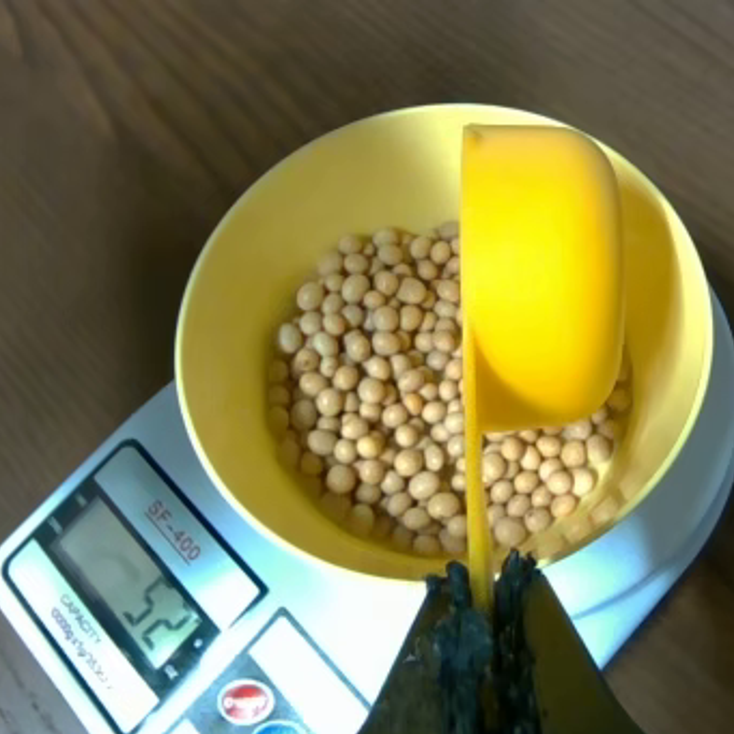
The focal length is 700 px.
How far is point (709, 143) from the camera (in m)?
0.272
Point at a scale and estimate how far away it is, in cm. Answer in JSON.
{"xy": [214, 644], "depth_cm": 19.2}
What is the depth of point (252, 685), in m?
0.187
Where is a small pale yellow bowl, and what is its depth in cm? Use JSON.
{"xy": [373, 179], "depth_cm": 18.4}
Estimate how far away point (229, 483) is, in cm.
15.0
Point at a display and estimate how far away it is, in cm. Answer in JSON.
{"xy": [153, 612], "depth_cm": 19.7}
